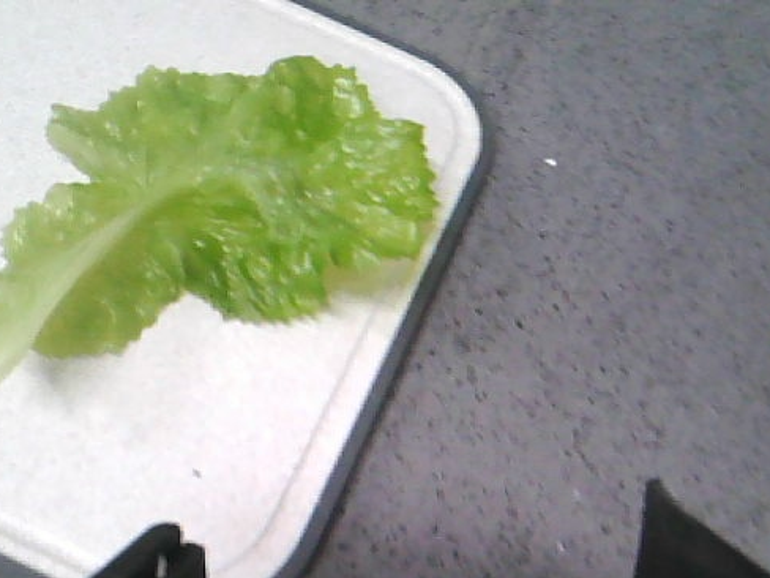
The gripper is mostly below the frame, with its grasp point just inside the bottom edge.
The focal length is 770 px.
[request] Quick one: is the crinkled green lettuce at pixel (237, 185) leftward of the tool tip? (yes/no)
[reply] Yes
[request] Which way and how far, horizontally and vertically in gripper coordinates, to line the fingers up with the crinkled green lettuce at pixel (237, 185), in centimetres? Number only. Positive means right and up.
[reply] (-5.8, 3.5)
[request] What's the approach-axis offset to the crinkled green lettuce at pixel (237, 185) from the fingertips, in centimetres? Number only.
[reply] 15.9
